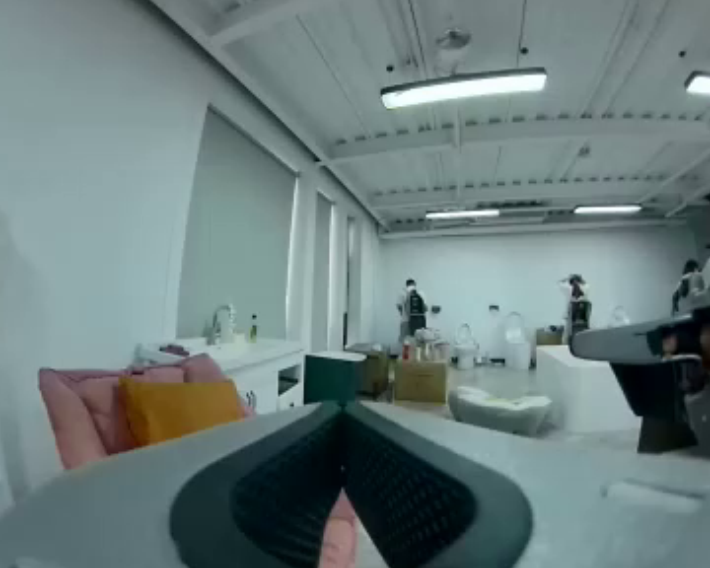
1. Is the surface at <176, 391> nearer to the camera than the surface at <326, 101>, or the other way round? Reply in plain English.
In this photo, of the surface at <326, 101> and the surface at <176, 391>, the one closer to the camera is the surface at <176, 391>.
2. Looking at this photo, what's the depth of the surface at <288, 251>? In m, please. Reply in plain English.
The range from the camera to the surface at <288, 251> is 3.17 metres.
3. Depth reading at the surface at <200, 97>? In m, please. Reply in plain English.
The surface at <200, 97> is at a depth of 1.65 metres.
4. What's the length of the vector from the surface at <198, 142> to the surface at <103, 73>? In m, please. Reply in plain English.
In the real scene, the surface at <198, 142> and the surface at <103, 73> are separated by 0.75 metres, point to point.
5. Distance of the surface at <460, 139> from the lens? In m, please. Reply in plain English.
The surface at <460, 139> appears at a camera distance of 2.71 metres.
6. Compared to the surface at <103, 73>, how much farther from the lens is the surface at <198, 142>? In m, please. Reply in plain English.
From the camera, the surface at <198, 142> is more distant than the surface at <103, 73> by 0.70 metres.
